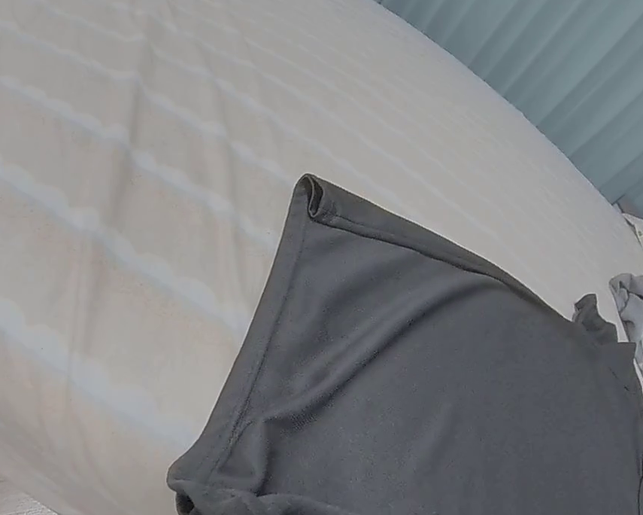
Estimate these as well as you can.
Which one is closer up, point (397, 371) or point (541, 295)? point (397, 371)
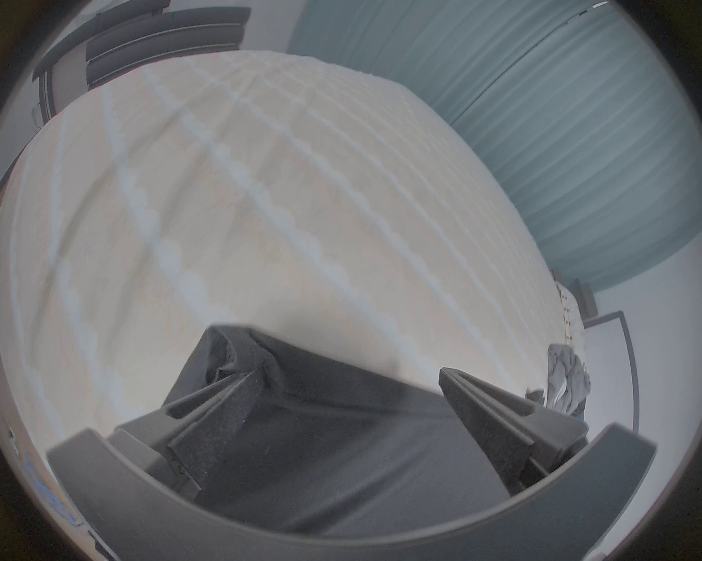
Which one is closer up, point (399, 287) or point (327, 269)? point (327, 269)
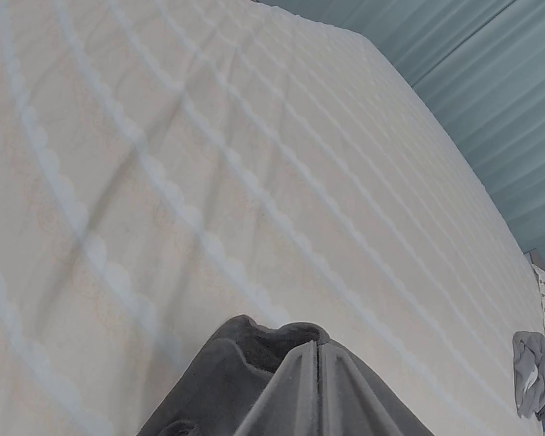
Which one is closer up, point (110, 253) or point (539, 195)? point (110, 253)
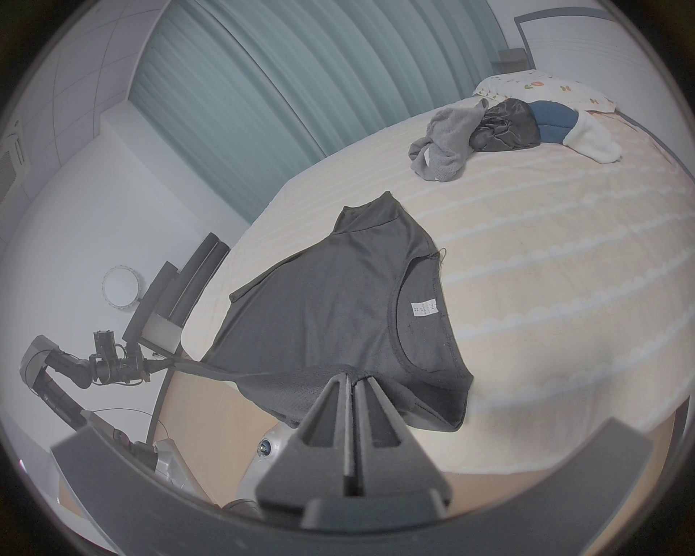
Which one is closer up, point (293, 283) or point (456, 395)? point (456, 395)
